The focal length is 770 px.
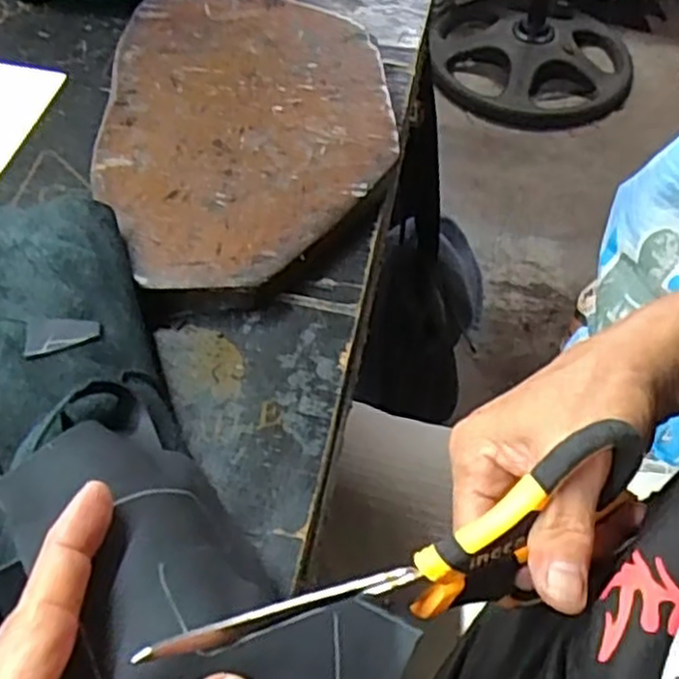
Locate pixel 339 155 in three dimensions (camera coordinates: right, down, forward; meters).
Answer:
(0.000, -0.107, 0.445)

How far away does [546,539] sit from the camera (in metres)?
0.268

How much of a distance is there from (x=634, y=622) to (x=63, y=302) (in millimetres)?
262

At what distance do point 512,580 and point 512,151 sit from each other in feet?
4.652

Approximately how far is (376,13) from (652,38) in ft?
4.818

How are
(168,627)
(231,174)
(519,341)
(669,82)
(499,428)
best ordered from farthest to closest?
(669,82), (519,341), (231,174), (499,428), (168,627)

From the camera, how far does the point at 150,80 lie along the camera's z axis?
0.487 metres

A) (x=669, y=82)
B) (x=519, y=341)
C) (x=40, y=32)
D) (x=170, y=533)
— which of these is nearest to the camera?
(x=170, y=533)

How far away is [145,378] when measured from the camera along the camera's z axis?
335 mm

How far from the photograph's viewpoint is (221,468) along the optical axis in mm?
347

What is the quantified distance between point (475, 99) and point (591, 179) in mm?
330

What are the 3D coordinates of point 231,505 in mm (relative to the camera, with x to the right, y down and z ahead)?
(-47, 72, 336)

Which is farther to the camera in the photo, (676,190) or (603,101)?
(603,101)

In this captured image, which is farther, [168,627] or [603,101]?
[603,101]

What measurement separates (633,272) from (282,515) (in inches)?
12.26

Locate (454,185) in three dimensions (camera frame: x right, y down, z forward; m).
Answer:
(0.226, -0.304, 1.509)

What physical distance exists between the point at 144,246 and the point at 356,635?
0.235m

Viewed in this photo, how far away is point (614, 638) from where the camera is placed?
24.3cm

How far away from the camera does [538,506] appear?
10.62 inches

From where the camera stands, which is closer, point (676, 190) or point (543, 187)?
point (676, 190)

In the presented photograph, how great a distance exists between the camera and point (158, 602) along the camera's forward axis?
0.807 feet

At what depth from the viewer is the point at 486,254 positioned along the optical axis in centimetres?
142.1

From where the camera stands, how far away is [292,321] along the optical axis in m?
0.399
